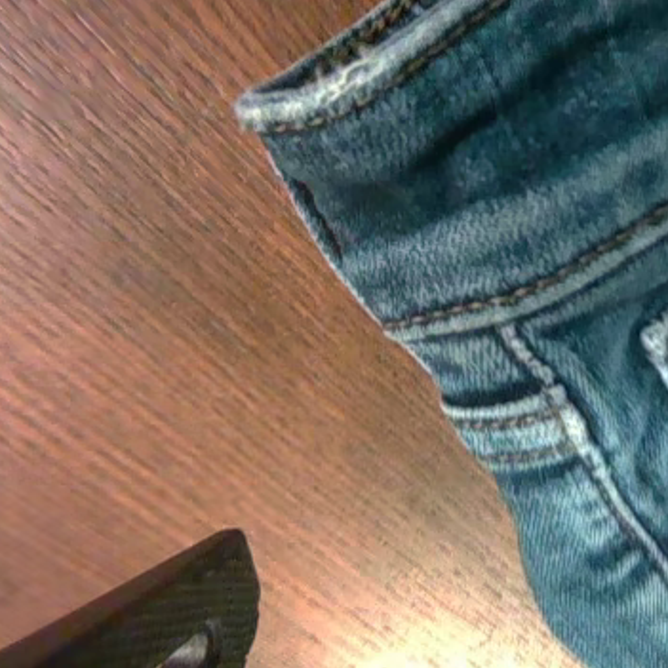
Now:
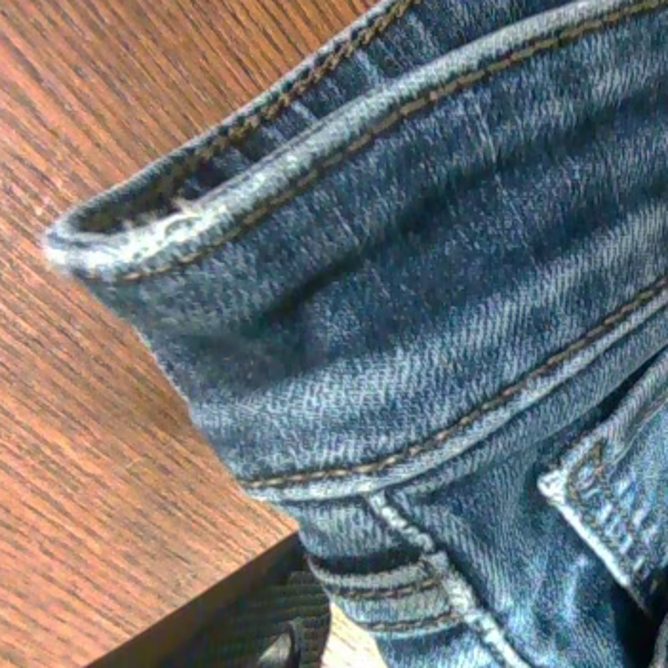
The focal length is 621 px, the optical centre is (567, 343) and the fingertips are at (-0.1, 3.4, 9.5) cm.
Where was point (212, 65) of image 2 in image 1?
out of view
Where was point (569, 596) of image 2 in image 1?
[665, 456]
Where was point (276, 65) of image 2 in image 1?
out of view
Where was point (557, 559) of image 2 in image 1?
[655, 418]
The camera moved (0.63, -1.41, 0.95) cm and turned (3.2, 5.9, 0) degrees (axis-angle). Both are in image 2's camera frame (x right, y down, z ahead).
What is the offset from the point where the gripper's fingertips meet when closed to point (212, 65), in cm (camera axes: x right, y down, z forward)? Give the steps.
In image 1: out of view, so can't triangulate
Depth ≈ 9.5 cm
Right of the camera = (x − centre x) × depth ÷ focal length = (212 − 567) × 9.5 ÷ 621 = -5.4 cm
Down from the camera = (y − centre y) × depth ÷ focal length = (65 − 343) × 9.5 ÷ 621 = -4.3 cm
Offset = (right, down, depth) − fingertips = (-5.4, -4.3, 9.5) − (-0.1, 3.4, 9.5) = (-5.3, -7.7, 0.0) cm
Would closing now pinch that exact spot? no
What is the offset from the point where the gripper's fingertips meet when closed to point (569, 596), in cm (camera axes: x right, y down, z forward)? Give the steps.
In image 1: (665, 456)
Lens distortion: small
Corrected for the turn = (665, 456) rotated by (-3.2, -5.9, 0) degrees = (601, 491)
Disparity in y = 491 − 596 = -105 px
Pixels from centre = 491 − 343 = 148 px
Depth = (focal length × move down − pixels from centre × move ahead) ÷ disparity = (621 × (-1.41) − 148 × 0.95) ÷ (-105) = (-875.61 − 140.6) ÷ (-105) = -1016.21 ÷ (-105) = 9.7 cm
Right of the camera = (x − centre x) × depth ÷ focal length = (569 − 567) × 9.7 ÷ 621 = 0.0 cm
Down from the camera = (y − centre y) × depth ÷ focal length = (596 − 343) × 9.7 ÷ 621 = 4.0 cm
Offset = (right, down, depth) − fingertips = (0.0, 4.0, 9.7) − (-0.1, 3.4, 9.5) = (0.1, 0.6, 0.2) cm
Would closing now pinch that exact spot? yes
